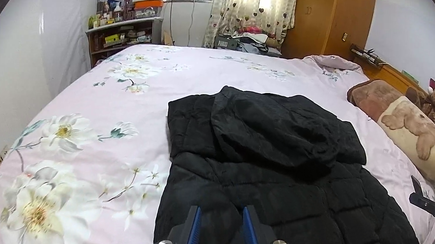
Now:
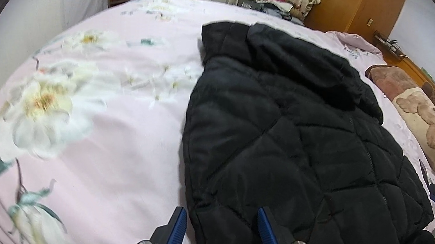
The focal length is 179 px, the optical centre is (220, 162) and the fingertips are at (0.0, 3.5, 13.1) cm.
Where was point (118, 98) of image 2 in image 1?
[98, 217]
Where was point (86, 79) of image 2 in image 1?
[68, 193]
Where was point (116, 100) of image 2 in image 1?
[96, 221]
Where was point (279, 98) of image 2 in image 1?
[240, 201]
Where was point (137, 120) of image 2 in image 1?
out of view
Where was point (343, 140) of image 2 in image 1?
[310, 230]
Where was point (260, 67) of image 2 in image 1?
[225, 158]
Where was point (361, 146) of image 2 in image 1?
[330, 225]
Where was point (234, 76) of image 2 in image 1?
[194, 190]
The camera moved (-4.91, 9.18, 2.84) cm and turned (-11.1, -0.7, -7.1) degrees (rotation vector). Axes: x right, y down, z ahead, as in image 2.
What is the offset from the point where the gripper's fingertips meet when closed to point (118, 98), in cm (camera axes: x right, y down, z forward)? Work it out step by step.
Match in image 1: (98, 217)
Lens distortion: too large to triangulate
Estimated depth ≈ 17.1 cm
Right of the camera ≈ -11.8 cm
Down from the camera ≈ -7.4 cm
From the fingertips = (right, down, depth) - fingertips = (-11.8, -7.4, 17.1) - (0.0, 3.5, 13.1) = (-11.8, -10.9, 4.0) cm
Between the fingers? no
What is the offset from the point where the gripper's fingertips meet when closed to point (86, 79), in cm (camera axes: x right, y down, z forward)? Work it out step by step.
Match in image 1: (68, 193)
Lens distortion: too large to triangulate
Estimated depth ≈ 17.0 cm
Right of the camera ≈ -18.1 cm
Down from the camera ≈ -11.2 cm
From the fingertips = (right, down, depth) - fingertips = (-18.1, -11.2, 17.0) - (0.0, 3.5, 13.1) = (-18.1, -14.7, 3.9) cm
Between the fingers? no
